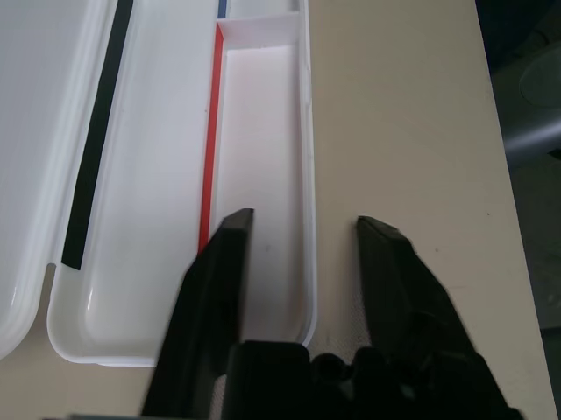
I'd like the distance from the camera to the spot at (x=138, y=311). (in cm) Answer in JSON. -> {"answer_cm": 11.7}
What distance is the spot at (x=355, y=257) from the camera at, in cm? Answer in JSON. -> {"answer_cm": 12.3}
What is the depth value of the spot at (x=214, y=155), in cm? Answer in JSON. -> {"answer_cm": 13.7}
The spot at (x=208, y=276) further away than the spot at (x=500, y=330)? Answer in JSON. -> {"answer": false}
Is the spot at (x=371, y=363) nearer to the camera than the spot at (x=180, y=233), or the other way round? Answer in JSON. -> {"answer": "spot at (x=371, y=363)"}
